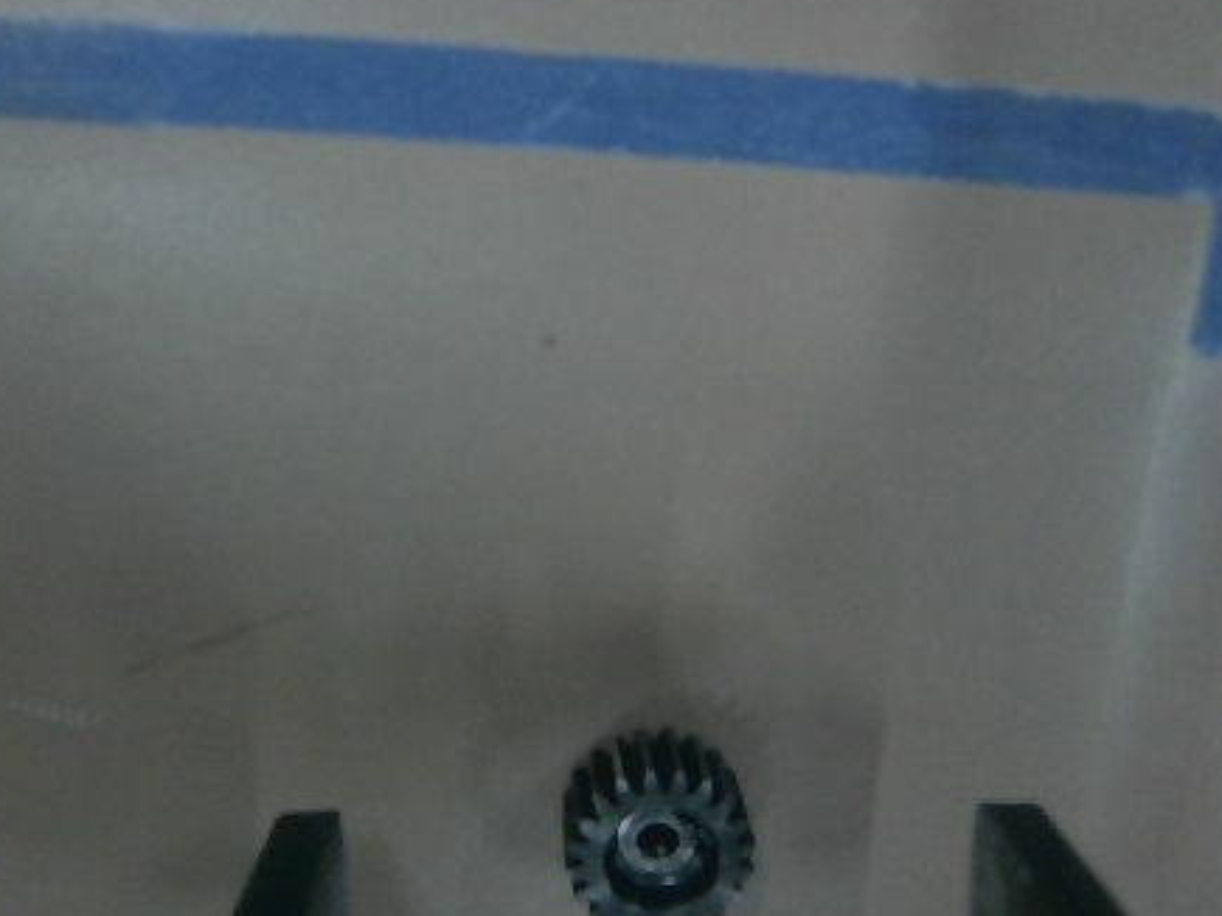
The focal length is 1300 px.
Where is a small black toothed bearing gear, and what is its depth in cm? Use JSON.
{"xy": [661, 847], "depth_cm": 15.1}
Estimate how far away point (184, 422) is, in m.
0.14
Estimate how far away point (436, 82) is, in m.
0.14
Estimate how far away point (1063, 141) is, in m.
0.14
